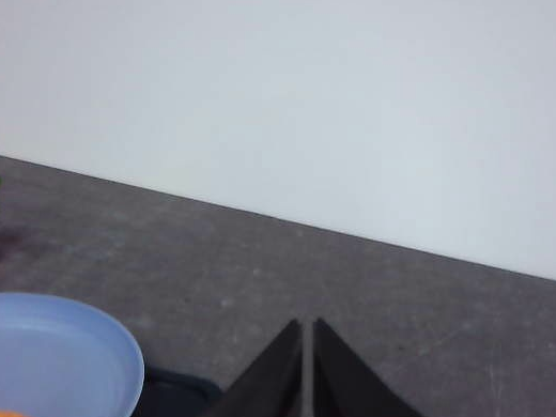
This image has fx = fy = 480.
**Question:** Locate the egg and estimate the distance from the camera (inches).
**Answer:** I don't see any egg in this image.

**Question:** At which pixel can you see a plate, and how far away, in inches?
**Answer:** column 49, row 358, 15.0 inches

